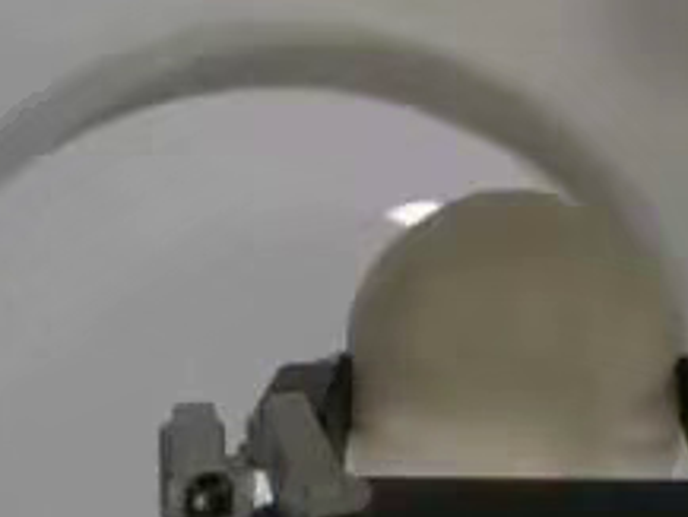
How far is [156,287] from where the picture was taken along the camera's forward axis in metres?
0.399

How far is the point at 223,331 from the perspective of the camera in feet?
1.331

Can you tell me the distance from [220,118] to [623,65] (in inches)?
6.42

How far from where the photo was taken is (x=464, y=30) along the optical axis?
402 mm

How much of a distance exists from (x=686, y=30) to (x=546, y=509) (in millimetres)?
303

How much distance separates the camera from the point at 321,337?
0.410m

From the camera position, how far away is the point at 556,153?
413mm

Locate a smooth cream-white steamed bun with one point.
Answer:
(512, 334)

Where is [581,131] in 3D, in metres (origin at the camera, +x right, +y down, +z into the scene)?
(0.097, -0.051, 0.413)

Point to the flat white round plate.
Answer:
(14, 340)

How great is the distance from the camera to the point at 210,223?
0.395 metres

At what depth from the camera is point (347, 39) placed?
39.8cm

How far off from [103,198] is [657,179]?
0.717ft

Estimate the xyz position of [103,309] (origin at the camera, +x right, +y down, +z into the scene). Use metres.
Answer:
(-0.087, 0.017, 0.398)

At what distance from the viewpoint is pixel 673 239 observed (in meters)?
0.424
